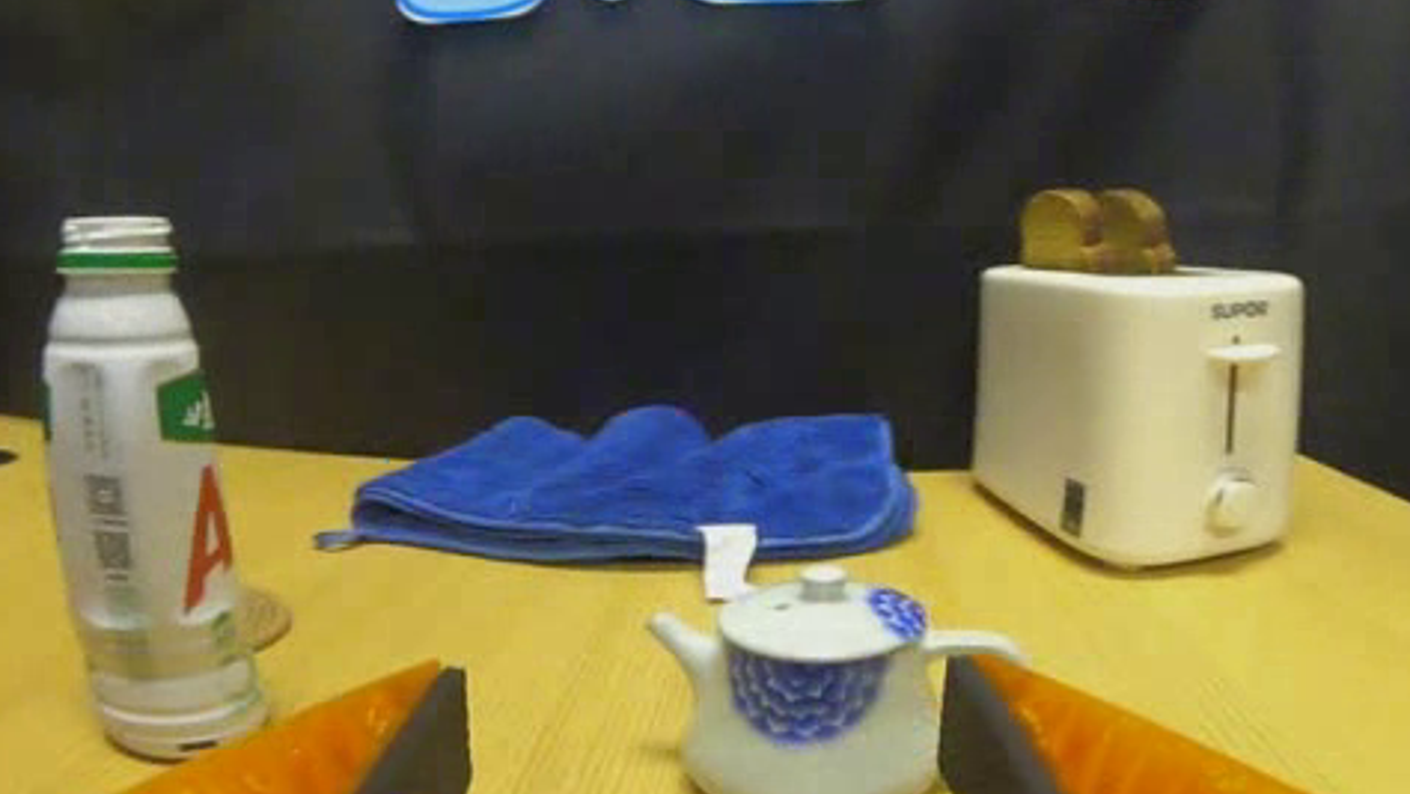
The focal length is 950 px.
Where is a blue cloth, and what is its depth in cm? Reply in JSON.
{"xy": [536, 492], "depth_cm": 51.7}
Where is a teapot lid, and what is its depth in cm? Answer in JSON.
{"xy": [813, 617], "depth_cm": 24.6}
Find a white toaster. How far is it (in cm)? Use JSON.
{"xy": [1143, 364], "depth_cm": 42.0}
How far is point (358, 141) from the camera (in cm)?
69.4
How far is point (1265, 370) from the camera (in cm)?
40.8
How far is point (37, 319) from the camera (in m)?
0.712
